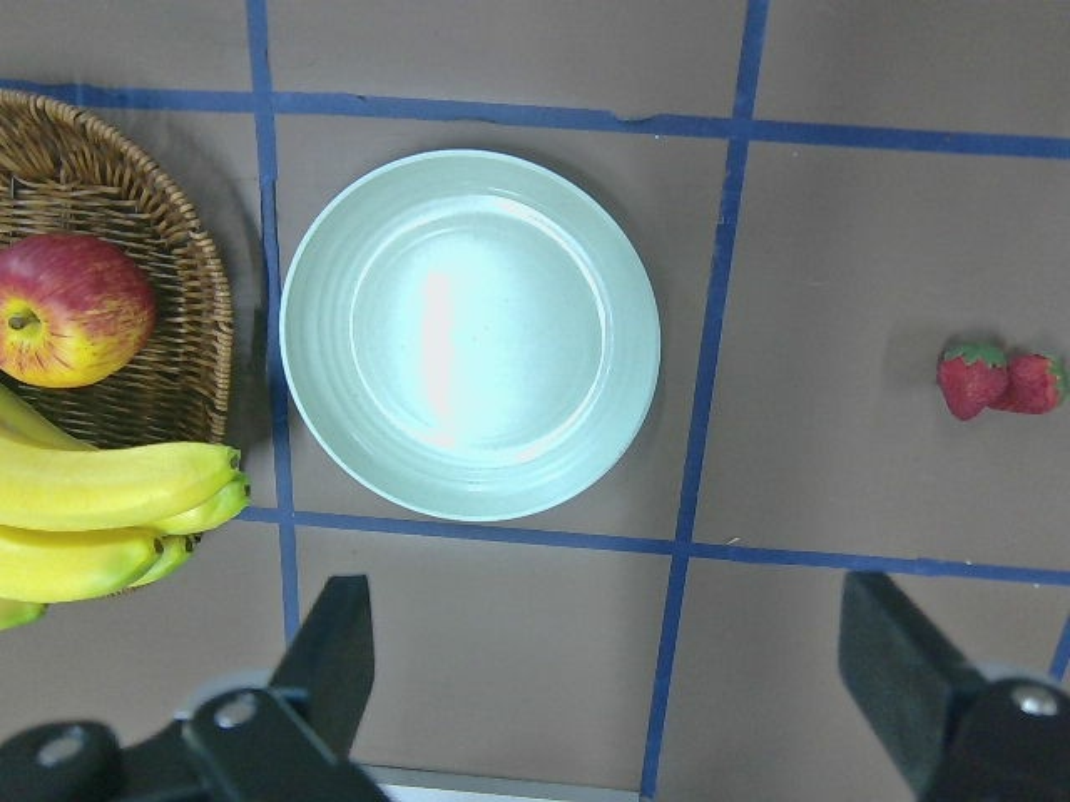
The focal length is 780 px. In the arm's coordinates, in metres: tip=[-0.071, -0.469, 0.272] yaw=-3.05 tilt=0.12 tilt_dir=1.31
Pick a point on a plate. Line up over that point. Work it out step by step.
Plate: at (470, 333)
Going straight down, the gripper lands at: (602, 313)
Offset right in the image ≈ -0.070 m
Offset up in the image ≈ -0.012 m
Image right, in the arm's axes = (cos(yaw), sin(yaw)) = (cos(-3.05), sin(-3.05)) = (-0.996, -0.091)
Image up, in the arm's axes = (-sin(yaw), cos(yaw)) = (0.091, -0.996)
Move = offset right × image right + offset up × image up = -0.070 × (-0.996, -0.091) + (-0.012) × (0.091, -0.996) = (0.069, 0.018) m
Goal = tip + move = (-0.071, -0.469) + (0.069, 0.018) = (-0.002, -0.451) m
Distance to move = √(0.069² + 0.018²) = 0.071 m
Lined up to begin with (within 0.02 m)? 0.071 ≥ 0.02, so no
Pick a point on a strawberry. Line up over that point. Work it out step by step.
Strawberry: at (972, 375)
Going straight down, the gripper lands at: (602, 313)
Offset right in the image ≈ 0.186 m
Offset up in the image ≈ -0.029 m
Image right, in the arm's axes = (cos(yaw), sin(yaw)) = (cos(-3.05), sin(-3.05)) = (-0.996, -0.091)
Image up, in the arm's axes = (-sin(yaw), cos(yaw)) = (0.091, -0.996)
Move = offset right × image right + offset up × image up = 0.186 × (-0.996, -0.091) + (-0.029) × (0.091, -0.996) = (-0.188, 0.012) m
Goal = tip + move = (-0.071, -0.469) + (-0.188, 0.012) = (-0.259, -0.457) m
Distance to move = √((-0.188)² + 0.012²) = 0.188 m
Lined up to begin with (within 0.02 m)? 0.188 ≥ 0.02, so no
